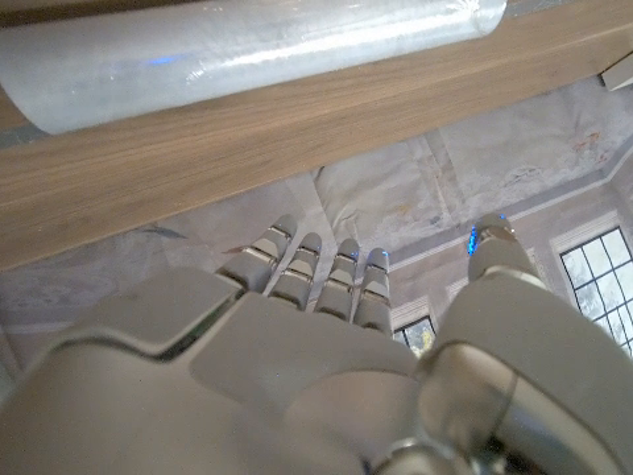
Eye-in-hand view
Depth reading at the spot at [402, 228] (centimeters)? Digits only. 51.1
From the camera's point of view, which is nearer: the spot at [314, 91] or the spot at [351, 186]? spot at [314, 91]
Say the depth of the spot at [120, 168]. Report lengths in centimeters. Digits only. 31.4
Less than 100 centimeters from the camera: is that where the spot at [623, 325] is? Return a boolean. True
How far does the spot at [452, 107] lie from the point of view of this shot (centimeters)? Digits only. 49.1
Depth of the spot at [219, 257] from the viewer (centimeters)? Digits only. 47.6
